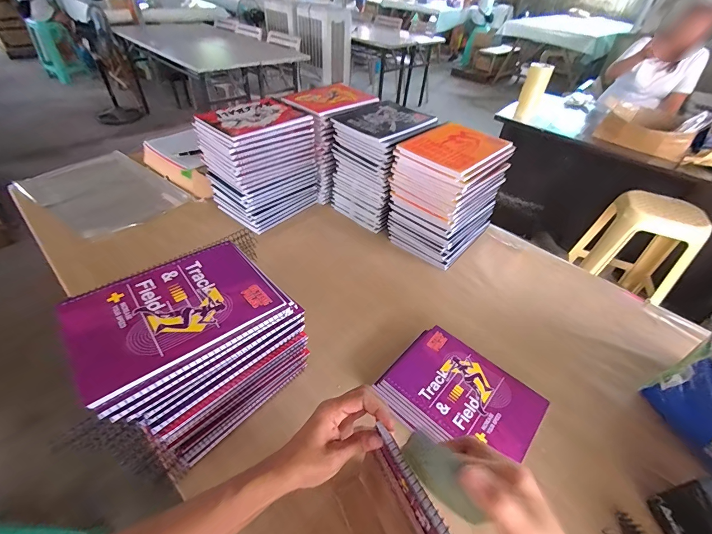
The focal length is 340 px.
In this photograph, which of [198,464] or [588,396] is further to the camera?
[588,396]

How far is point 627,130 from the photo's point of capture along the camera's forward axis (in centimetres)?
187.2

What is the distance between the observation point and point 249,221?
81.2 centimetres

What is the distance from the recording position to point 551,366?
589 mm

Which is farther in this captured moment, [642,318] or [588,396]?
[642,318]

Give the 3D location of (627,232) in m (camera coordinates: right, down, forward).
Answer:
(1.393, -0.177, 1.721)

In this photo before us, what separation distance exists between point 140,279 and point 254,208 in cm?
41.5

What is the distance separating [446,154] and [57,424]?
1.787 meters

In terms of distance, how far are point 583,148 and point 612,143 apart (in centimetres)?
20.5

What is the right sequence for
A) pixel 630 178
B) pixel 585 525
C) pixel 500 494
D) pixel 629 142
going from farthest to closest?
pixel 630 178, pixel 629 142, pixel 585 525, pixel 500 494

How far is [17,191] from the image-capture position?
0.937 meters

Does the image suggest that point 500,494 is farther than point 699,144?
No

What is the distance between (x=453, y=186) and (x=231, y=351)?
48.1 centimetres

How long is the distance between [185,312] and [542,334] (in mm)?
613

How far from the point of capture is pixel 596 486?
1.470 ft

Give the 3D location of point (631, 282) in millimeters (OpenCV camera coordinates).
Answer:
(1811, 105, 2205)

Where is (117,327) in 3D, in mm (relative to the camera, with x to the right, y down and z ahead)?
(-258, 66, 361)

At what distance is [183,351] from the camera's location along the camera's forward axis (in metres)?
0.347

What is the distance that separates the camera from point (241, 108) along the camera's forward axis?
0.801 metres

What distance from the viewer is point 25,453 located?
134.4 centimetres

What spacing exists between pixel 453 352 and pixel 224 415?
14.23 inches

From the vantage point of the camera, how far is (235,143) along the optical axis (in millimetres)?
672

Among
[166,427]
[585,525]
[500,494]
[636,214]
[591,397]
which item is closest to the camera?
[500,494]
